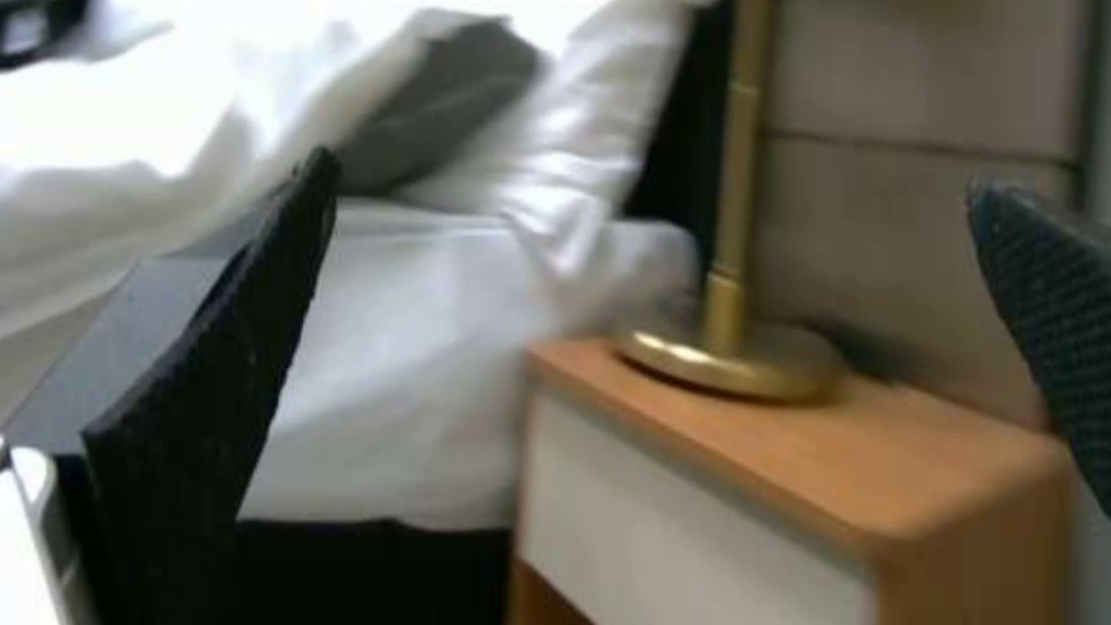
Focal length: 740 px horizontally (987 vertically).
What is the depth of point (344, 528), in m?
0.674
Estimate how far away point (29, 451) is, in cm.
7.1
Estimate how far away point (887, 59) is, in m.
0.800
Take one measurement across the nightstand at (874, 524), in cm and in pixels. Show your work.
True size ≈ 50.8 cm
Opposite edges: (520, 501), (1070, 538)
Apparent size = √((1070 - 520)² + (538 - 501)²) = 551 px
